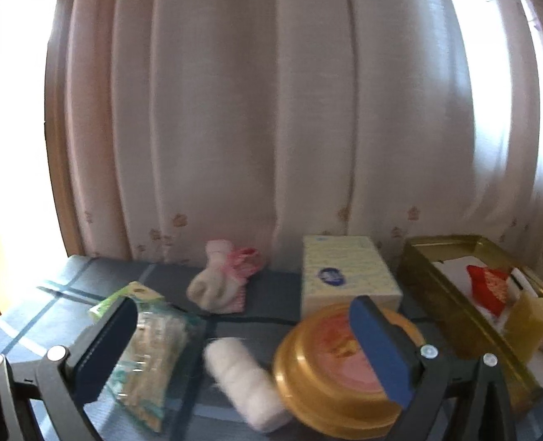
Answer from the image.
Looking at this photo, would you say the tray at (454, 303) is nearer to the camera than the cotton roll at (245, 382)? no
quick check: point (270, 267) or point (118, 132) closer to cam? point (118, 132)
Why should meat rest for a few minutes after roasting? Resting lets the juices settle back into the meat, so less runs out when you cut it.
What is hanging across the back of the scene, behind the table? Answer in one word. Curtain
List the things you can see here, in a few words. Curtain, plastic packets, plush toy, white roll, round tin, box, open container, gripper
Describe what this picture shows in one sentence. A two-fingered gripper is held over a table with various small items on it, and a pale curtain hangs behind.
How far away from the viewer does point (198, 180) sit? ~280mm
